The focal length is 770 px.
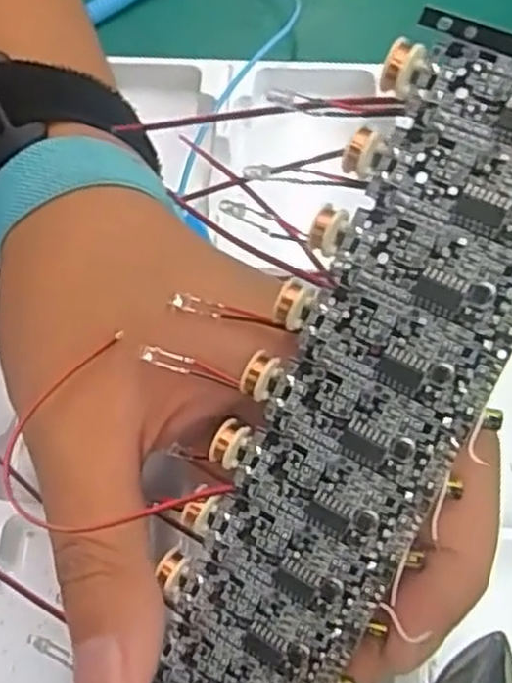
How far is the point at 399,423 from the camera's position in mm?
145

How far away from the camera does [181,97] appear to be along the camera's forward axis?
12.46 inches

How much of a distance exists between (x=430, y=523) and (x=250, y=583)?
0.131 ft

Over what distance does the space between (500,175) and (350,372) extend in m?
0.04

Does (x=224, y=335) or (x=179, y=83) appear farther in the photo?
(x=179, y=83)

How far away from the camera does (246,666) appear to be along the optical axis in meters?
0.16

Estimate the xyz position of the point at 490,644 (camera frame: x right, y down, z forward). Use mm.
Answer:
(41, 52, 130)

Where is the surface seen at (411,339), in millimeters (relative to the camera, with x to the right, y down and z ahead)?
(29, 0, 145)

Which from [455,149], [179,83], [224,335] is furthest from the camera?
[179,83]

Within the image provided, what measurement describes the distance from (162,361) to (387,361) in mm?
48

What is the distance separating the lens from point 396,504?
0.478 ft

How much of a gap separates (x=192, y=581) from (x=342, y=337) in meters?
0.06

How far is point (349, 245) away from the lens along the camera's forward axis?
5.87 inches

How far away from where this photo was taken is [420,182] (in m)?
0.14

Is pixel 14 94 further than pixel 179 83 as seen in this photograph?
No

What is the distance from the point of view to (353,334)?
14.9 centimetres

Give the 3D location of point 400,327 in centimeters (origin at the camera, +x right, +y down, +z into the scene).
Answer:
(2.7, -0.2, 14.5)

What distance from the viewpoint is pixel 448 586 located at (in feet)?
0.48

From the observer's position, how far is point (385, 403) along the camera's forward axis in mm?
147

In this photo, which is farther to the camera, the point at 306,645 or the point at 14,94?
the point at 14,94

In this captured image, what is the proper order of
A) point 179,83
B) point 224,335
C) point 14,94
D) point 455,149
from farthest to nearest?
1. point 179,83
2. point 14,94
3. point 224,335
4. point 455,149
